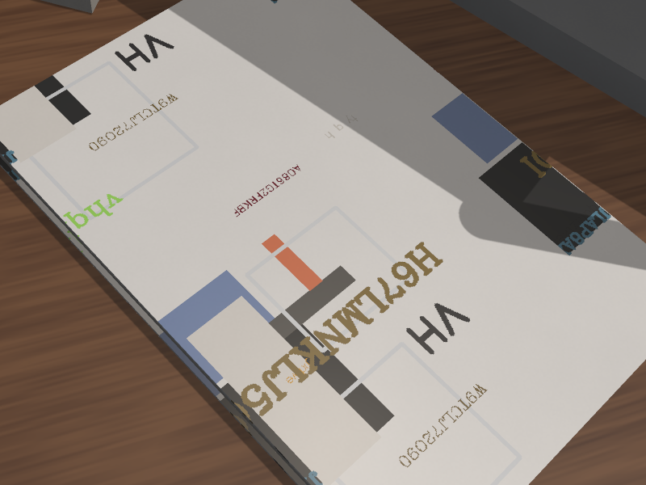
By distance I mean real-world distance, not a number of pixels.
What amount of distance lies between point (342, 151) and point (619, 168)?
89 mm

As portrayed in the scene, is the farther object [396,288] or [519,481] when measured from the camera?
[396,288]

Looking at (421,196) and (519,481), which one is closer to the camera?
(519,481)

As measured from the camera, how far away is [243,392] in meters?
0.233

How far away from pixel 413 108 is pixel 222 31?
6.4 cm

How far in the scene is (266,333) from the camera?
242 mm

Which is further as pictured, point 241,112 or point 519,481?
point 241,112

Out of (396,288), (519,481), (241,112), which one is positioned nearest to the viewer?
(519,481)

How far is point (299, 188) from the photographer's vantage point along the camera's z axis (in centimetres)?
26.6

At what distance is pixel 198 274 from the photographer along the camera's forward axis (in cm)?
24.8

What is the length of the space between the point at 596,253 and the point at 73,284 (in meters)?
0.144

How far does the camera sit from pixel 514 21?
0.312m

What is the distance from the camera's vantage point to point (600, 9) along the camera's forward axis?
0.310 m

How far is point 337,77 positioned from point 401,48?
0.97 inches

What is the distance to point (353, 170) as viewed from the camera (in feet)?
0.888

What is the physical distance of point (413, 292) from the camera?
0.252 metres

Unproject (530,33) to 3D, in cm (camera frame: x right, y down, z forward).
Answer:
(6.8, -6.9, 31.1)

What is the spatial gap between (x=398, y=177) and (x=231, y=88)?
0.187 ft

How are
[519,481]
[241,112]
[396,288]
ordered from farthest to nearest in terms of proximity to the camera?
[241,112] → [396,288] → [519,481]

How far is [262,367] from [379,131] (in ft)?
0.273

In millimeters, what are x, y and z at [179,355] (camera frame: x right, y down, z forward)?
(-37, 29, 245)

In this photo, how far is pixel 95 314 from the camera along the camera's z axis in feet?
0.818

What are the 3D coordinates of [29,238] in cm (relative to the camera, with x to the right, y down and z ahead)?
(-8.0, -0.1, 25.9)
